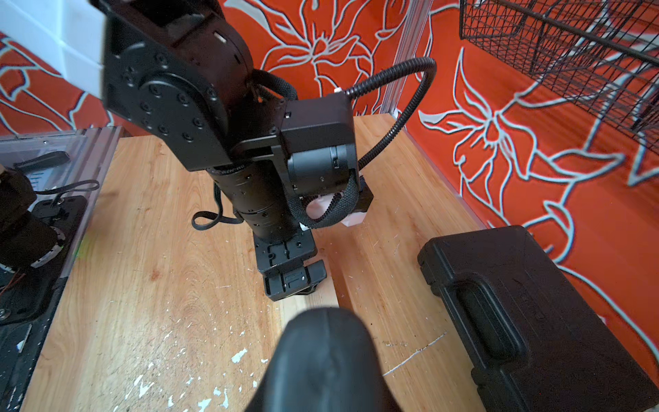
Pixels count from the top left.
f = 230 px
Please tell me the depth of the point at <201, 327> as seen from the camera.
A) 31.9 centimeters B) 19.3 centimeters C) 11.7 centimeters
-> A
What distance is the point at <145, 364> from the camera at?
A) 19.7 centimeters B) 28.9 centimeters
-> B
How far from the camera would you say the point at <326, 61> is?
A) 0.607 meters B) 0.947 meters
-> A
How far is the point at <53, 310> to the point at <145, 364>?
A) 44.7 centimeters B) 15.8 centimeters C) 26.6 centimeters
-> B
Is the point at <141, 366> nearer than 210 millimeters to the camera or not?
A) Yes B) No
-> B
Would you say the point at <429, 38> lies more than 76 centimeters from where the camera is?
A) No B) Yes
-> A
